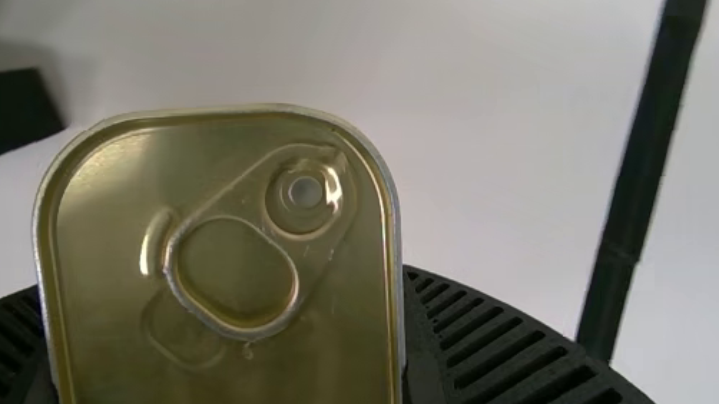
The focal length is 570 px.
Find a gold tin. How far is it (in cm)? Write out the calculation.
Position in the image: (219, 267)
Edges: (50, 350), (401, 346)
Apparent span = sqrt((401 - 50)**2 + (350 - 346)**2) = 351 px
Physical span ~ 5.3 cm
Distance = focal length * physical span / apparent span = 570 * 5.3 / 351 = 8.6 cm
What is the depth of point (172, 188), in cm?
8.4
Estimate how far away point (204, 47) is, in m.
0.24
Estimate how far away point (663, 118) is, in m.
0.24
